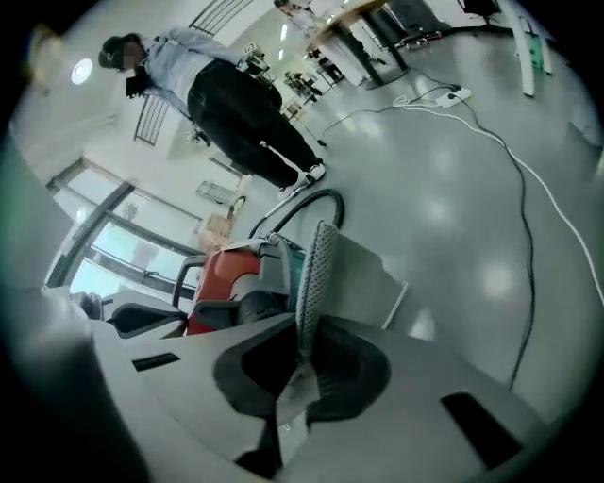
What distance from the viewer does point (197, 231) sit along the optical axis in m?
2.835

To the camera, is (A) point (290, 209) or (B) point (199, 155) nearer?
(A) point (290, 209)

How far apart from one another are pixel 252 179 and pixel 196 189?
1510 mm

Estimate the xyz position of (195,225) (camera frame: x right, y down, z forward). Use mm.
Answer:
(-2594, -452, 2867)

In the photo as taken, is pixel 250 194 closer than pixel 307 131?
No

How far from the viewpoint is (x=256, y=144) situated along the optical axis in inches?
29.20

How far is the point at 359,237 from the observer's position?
0.540 metres

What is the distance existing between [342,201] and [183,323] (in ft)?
2.235

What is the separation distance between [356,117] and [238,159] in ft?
3.348

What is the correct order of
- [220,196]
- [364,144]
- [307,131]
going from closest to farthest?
1. [364,144]
2. [307,131]
3. [220,196]

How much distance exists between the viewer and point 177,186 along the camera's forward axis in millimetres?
2675

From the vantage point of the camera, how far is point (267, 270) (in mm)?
210

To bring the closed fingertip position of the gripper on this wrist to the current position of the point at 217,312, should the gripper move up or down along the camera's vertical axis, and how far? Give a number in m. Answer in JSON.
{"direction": "down", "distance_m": 0.022}

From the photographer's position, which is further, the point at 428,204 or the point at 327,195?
the point at 327,195

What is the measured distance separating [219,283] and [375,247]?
47.0 centimetres

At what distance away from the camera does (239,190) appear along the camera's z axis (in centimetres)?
393.7

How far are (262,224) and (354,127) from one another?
45.30 inches

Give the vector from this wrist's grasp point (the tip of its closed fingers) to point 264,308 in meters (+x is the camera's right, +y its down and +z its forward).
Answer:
(-0.036, 0.012, 0.030)

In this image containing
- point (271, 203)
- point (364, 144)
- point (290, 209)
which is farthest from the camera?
point (271, 203)

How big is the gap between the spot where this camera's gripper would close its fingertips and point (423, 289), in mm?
395

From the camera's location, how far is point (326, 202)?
758 millimetres

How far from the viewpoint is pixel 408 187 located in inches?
17.81

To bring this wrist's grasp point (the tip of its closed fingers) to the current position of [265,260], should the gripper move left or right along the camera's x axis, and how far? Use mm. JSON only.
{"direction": "left", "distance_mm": 58}

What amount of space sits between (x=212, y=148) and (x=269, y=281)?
6.855 metres

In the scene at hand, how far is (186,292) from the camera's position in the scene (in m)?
2.036

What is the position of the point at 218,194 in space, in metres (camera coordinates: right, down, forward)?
(-2.323, -1.334, 3.334)

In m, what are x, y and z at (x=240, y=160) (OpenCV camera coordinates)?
(-0.408, -0.521, 0.765)
